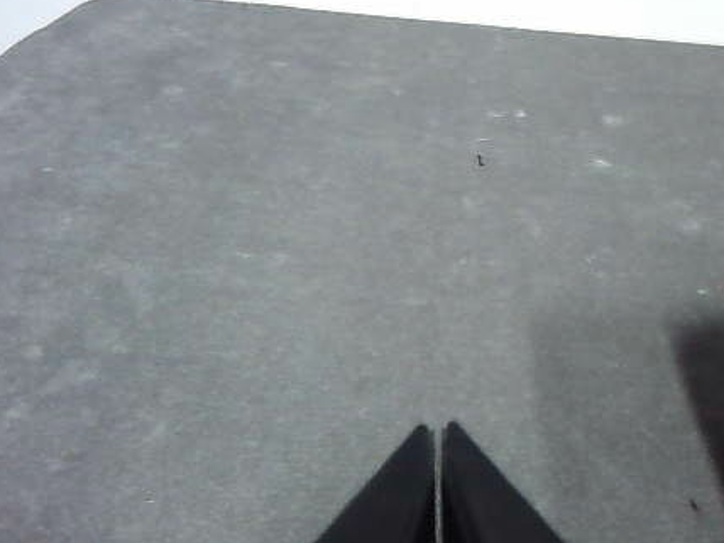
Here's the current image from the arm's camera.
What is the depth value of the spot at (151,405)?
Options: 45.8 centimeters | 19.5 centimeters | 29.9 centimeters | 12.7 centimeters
29.9 centimeters

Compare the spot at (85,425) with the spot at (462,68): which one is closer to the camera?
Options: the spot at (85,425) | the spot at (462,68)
the spot at (85,425)

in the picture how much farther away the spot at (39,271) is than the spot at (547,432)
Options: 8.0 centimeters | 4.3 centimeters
8.0 centimeters

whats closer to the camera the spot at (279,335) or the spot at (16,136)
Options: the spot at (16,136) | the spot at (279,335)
the spot at (279,335)

